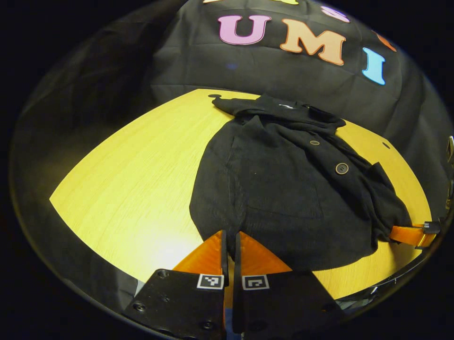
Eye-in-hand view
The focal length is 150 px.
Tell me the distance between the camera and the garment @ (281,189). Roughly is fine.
Roughly 180 millimeters.
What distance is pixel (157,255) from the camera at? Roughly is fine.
Roughly 114 millimeters.
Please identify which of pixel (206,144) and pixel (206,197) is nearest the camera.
Pixel (206,197).
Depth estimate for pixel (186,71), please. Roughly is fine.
Roughly 674 millimeters.
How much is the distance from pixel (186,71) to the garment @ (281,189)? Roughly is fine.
Roughly 901 millimeters.
